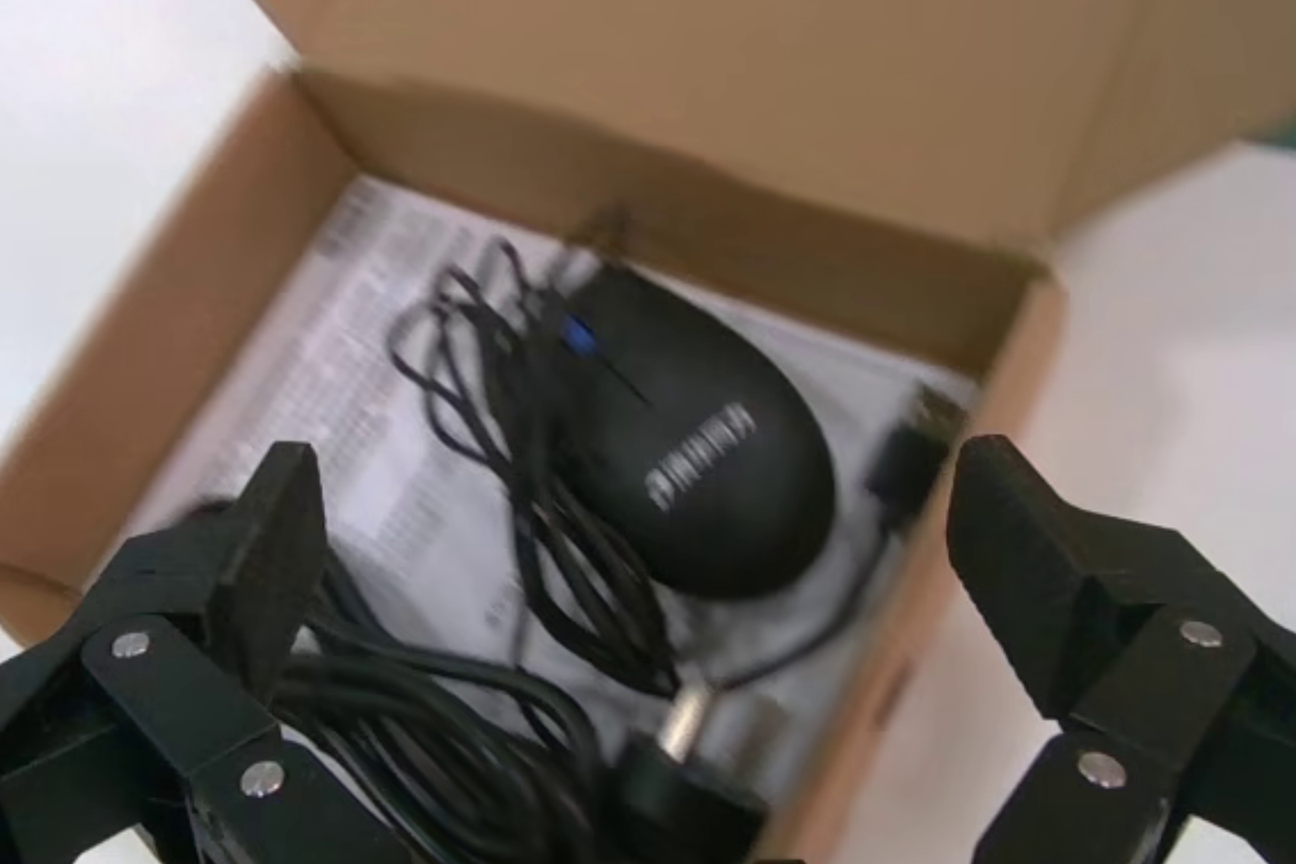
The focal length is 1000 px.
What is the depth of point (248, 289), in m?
0.350
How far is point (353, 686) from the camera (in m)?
0.259
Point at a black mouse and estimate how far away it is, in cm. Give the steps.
Pixel: (693, 458)
Edges: (561, 314), (807, 566)
Size in pixels = √((807 - 561)² + (566 - 314)²) = 352 px
Real size ≈ 9.1 cm
Depth = focal length · real size / size in pixels = 1000 · 9.1 / 352 = 25.9 cm
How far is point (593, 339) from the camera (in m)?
0.264
